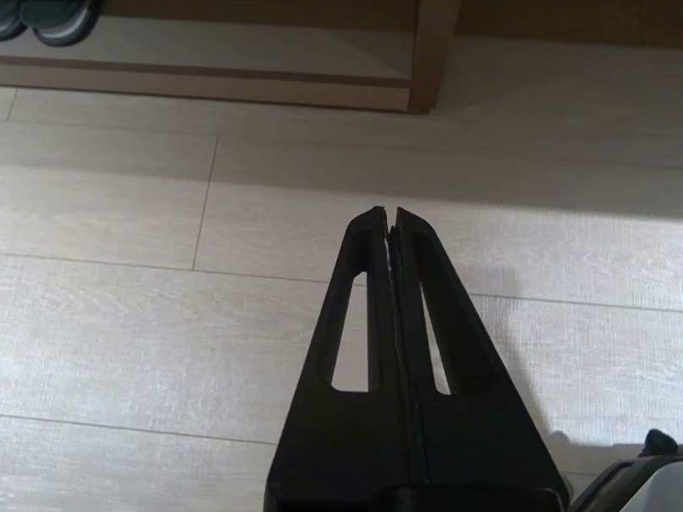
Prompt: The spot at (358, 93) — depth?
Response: About 73.2 centimeters from the camera.

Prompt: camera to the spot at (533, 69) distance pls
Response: I'd say 78.0 centimeters.

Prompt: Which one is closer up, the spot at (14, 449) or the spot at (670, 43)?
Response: The spot at (14, 449) is nearer the lens.

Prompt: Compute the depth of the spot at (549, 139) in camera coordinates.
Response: Looks like 74.7 centimeters.

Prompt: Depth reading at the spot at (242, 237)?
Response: The camera is 71.8 centimeters from the spot at (242, 237).

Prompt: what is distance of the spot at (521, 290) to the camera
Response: Close to 68.7 centimeters.

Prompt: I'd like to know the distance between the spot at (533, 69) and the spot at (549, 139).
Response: My estimate is 11.3 centimeters.

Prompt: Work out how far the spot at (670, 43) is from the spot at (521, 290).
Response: ~43.9 centimeters

